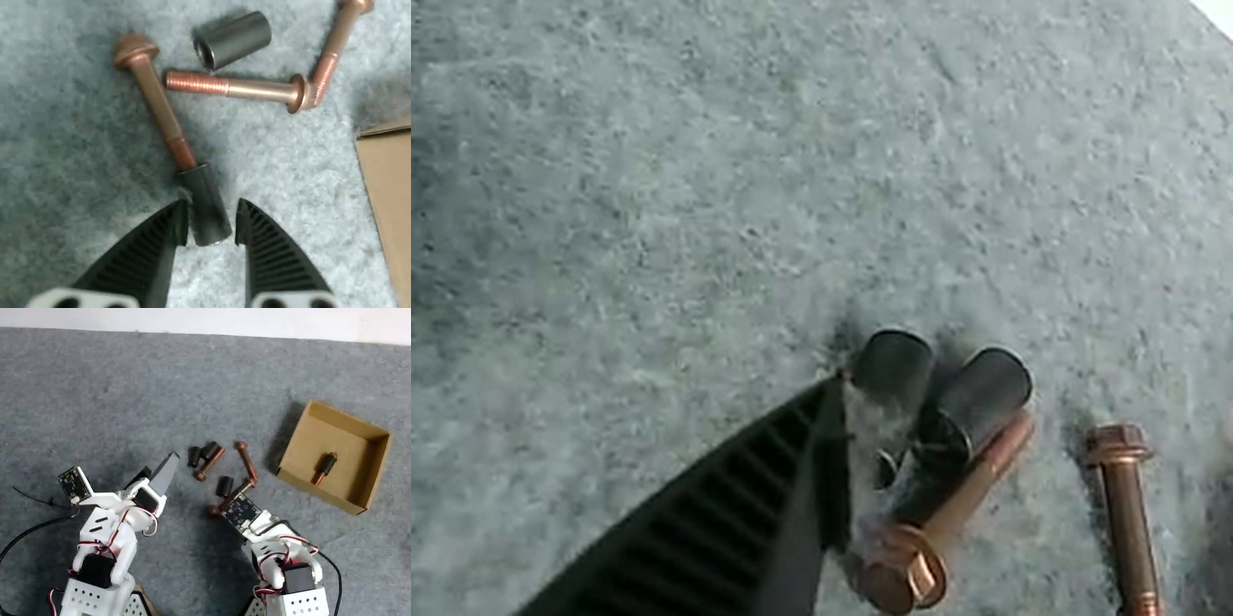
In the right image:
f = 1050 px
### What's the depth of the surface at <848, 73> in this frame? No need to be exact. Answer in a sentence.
In this image, the depth of the surface at <848, 73> is roughly 29 cm.

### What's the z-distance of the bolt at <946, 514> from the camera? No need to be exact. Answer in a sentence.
From the lens, the bolt at <946, 514> is about 23 cm away.

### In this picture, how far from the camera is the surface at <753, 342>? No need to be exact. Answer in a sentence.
The surface at <753, 342> has a depth from the camera of 23 cm.

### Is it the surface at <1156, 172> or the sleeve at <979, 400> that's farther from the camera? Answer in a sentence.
Of the pair the surface at <1156, 172> and the sleeve at <979, 400>, the one farther out is the surface at <1156, 172>.

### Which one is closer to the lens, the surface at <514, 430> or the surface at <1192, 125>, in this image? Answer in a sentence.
Depth-wise, of the surface at <514, 430> and the surface at <1192, 125>, the nearer is the surface at <514, 430>.

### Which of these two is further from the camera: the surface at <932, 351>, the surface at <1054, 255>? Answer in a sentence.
Of the surface at <932, 351> and the surface at <1054, 255>, the one with the larger depth is the surface at <1054, 255>.

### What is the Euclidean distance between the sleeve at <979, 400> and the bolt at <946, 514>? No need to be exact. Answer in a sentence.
A straight line from the sleeve at <979, 400> to the bolt at <946, 514> would be 3 cm long.

